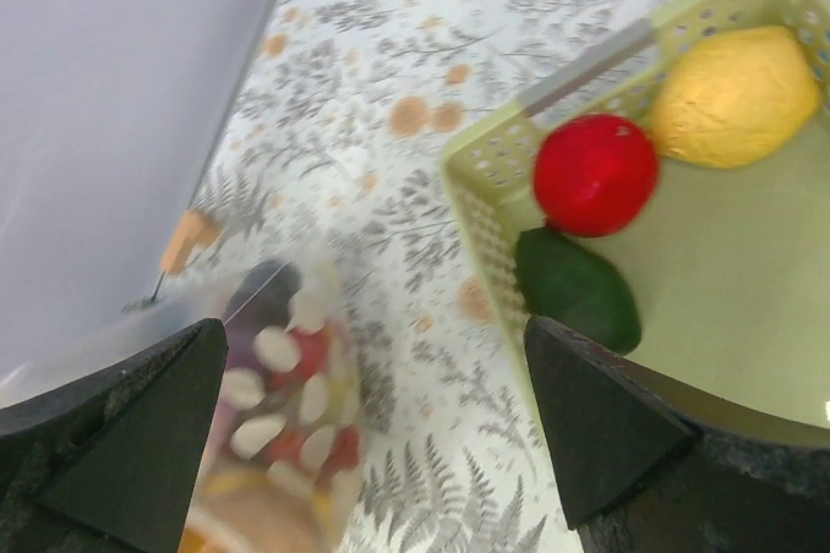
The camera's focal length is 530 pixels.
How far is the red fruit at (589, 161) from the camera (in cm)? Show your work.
True size: about 7.0 cm
Endpoints: (569, 122), (622, 227)
Apparent size = sqrt((622 - 569)^2 + (227 - 122)^2) = 118 px
Depth = focal length * true size / apparent size = 530 * 7.0 / 118 = 31.4 cm
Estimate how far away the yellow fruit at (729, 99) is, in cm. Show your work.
True size: about 7.1 cm
Endpoints: (703, 39), (756, 159)
Apparent size = sqrt((756 - 703)^2 + (159 - 39)^2) = 131 px
Depth = focal length * true size / apparent size = 530 * 7.1 / 131 = 28.7 cm
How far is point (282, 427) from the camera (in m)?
0.318
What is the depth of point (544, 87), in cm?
31.5
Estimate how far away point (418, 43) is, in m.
0.485
